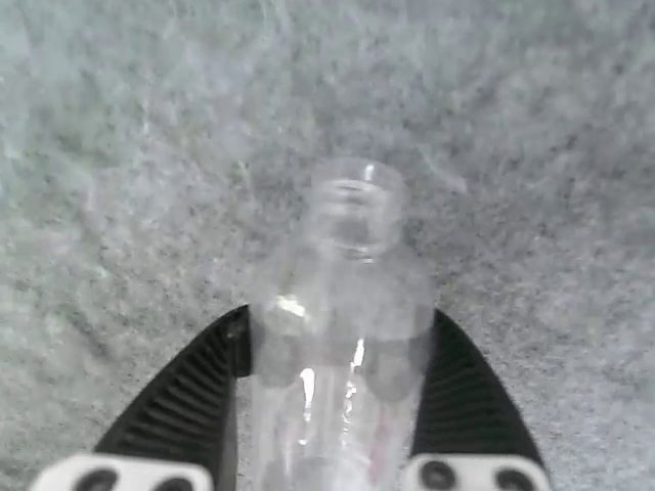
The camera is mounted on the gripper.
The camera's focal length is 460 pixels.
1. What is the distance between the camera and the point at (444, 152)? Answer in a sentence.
The point at (444, 152) lies at roughly 11.0 cm from the camera.
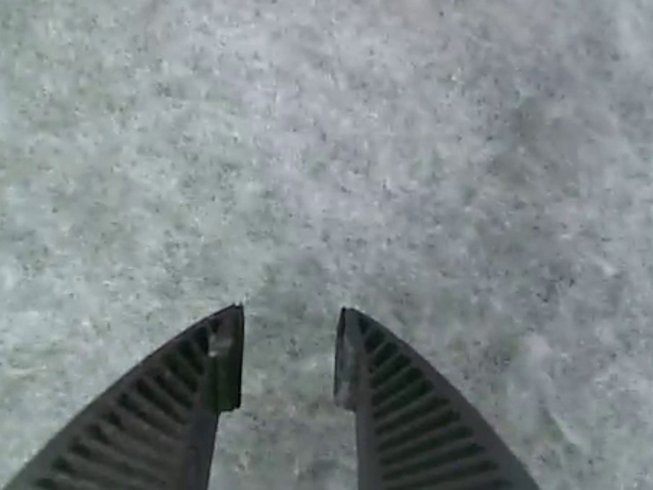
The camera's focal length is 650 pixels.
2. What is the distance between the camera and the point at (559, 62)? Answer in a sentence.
The point at (559, 62) lies at roughly 16.1 cm from the camera.
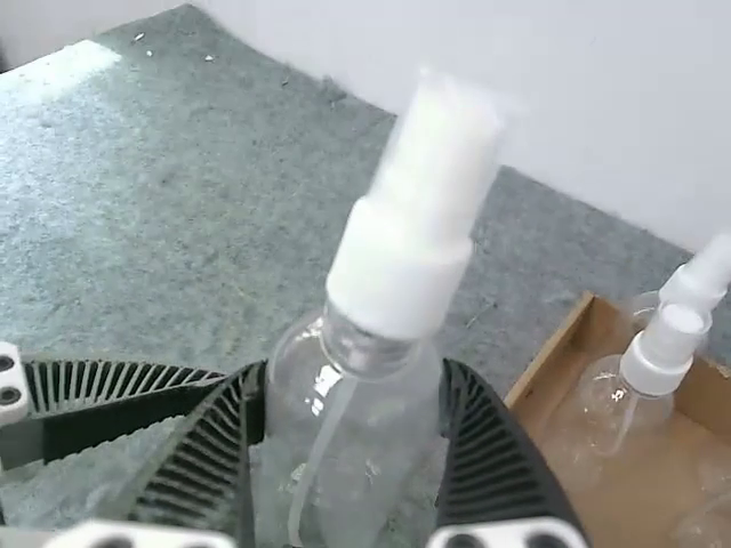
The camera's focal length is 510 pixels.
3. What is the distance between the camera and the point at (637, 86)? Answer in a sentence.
The point at (637, 86) lies at roughly 36.5 cm from the camera.
